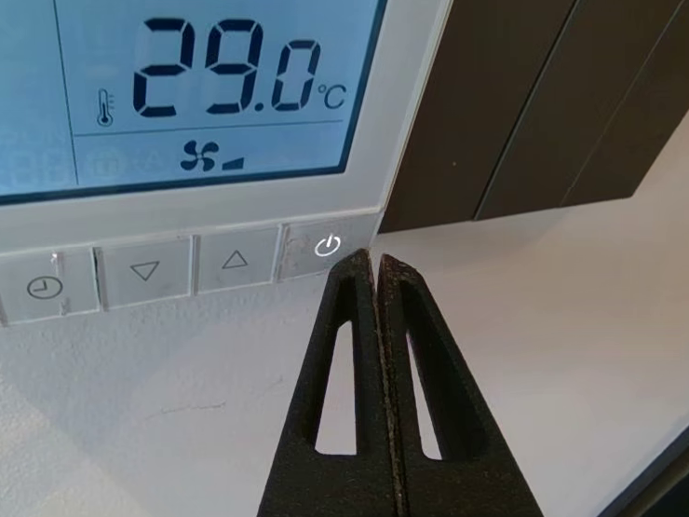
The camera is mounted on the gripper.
Question: Determine whether the power button at <326, 247> is positioned at a distance of less than 6 centimetres from the camera.
Answer: no

Question: Which is the more distant of point <670, 365> and point <620, 502>?
Answer: point <620, 502>

Question: At what distance from the camera does point <172, 378> appear in cm? Roughly is fine. Spell it out.
Answer: fifteen centimetres

Question: Please estimate how far point <680, 450> lies from the power button at <326, 247>. (Unit: cm) Roughly is fine. Spell it out.
Answer: forty-one centimetres

Question: How far is point <217, 255> from me, looking through this camera in cm? Roughly is fine. Spell it out.
Answer: eleven centimetres

Question: What's the range from the camera to point <680, 450> in cm? Roughly is fine. Spell it out.
Answer: forty-one centimetres

Question: How far is point <86, 393> from where the picture was taken in cm? Roughly is fine. Spell it out.
Answer: fourteen centimetres

